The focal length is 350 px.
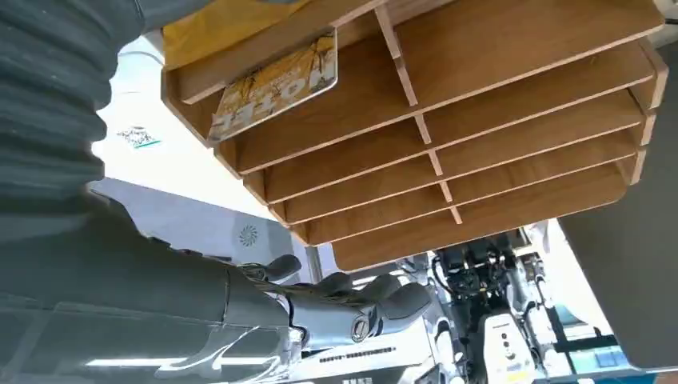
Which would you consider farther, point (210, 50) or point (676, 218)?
point (676, 218)

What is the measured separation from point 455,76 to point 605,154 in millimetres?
105

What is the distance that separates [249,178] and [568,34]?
0.564 feet

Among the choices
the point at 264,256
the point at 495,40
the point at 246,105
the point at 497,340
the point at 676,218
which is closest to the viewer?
the point at 246,105

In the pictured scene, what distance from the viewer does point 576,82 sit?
0.163 meters

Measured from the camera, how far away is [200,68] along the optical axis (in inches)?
6.20

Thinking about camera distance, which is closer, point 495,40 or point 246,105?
point 246,105

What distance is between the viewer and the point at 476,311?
6.465 ft

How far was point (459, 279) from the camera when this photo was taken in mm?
2025

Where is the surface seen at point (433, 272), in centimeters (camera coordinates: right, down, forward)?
(56.8, 46.5, 207.8)

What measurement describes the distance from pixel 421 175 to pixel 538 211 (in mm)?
84

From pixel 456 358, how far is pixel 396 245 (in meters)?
1.924

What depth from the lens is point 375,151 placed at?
19.3 centimetres

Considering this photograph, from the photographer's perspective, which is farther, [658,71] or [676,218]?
[676,218]

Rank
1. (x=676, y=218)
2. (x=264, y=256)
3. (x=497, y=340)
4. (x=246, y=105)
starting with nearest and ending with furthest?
(x=246, y=105) → (x=676, y=218) → (x=264, y=256) → (x=497, y=340)

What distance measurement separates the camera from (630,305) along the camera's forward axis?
21.2cm

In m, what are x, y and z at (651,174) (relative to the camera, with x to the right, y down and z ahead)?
(0.223, -0.015, 0.245)

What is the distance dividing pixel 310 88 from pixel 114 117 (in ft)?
0.553

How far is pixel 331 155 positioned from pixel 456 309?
2039 millimetres

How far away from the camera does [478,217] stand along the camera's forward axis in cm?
23.3

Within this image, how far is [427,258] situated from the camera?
82.35 inches

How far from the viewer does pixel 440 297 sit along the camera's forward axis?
6.641ft

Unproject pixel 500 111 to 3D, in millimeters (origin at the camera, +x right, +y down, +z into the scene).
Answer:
(81, -42, 173)
